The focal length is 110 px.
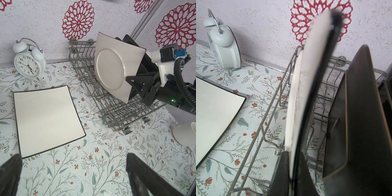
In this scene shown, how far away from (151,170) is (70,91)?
451 millimetres

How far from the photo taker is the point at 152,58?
0.31m

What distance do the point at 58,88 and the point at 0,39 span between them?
0.28 metres

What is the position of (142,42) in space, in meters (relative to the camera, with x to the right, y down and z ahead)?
(0.289, -0.353, 0.820)

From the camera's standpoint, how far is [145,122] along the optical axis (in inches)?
23.73

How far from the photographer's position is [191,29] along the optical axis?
655mm

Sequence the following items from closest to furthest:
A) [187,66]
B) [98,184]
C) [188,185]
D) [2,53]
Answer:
[98,184], [2,53], [188,185], [187,66]

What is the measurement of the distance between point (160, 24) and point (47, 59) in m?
0.68

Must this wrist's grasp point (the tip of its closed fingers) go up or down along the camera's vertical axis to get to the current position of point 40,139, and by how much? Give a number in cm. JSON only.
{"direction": "down", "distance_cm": 7.7}

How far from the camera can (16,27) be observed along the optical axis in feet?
1.17

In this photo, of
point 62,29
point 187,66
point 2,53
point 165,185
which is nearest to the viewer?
point 165,185

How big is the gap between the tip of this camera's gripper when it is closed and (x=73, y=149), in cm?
30.6

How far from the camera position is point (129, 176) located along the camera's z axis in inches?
3.78

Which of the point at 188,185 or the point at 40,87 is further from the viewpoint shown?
the point at 188,185

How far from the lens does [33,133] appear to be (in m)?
0.33

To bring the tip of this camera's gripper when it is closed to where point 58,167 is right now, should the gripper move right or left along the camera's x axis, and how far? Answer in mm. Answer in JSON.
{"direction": "left", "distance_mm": 102}

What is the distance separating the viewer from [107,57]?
434mm

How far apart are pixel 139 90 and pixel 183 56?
0.417 feet

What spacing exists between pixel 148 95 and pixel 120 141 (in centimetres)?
22.9

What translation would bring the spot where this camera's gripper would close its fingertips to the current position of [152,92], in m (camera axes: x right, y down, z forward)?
(0.159, -0.064, 0.232)

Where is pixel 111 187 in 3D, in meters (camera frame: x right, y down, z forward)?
(0.039, 0.269, 0.372)

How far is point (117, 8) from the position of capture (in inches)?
22.76

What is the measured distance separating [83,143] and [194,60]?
27.21 inches

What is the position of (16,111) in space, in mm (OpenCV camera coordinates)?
(-280, 45, 328)

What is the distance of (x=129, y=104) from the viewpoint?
614 mm

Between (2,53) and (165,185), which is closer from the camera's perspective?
(165,185)
